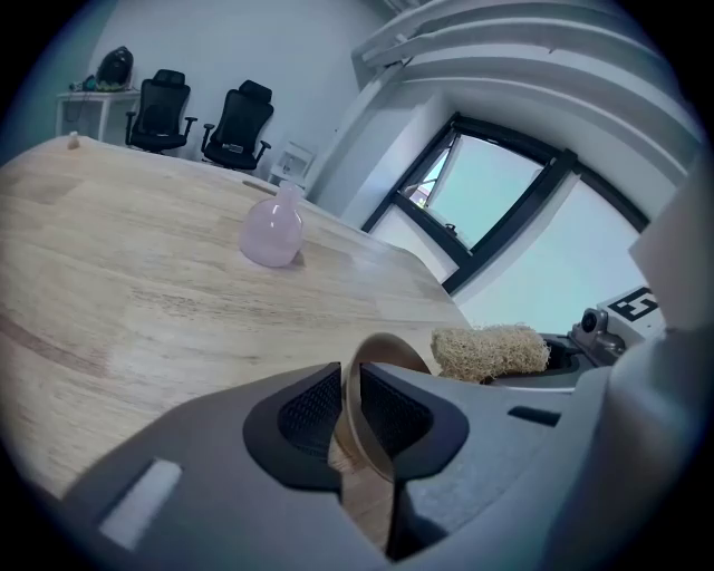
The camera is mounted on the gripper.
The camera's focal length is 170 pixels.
[INFO] farther from camera (the scrubber seen at [489, 351] vs the pink vase seen at [273, 233]): The pink vase.
[INFO] additional distance the spot at pixel [482, 205] beyond the spot at pixel [272, 300]: 78.3 cm.
[INFO] the spot at pixel [415, 207] z-depth: 117.2 cm.
[INFO] extra depth of the spot at pixel [379, 209] over the spot at pixel [489, 319]: 67.2 cm.
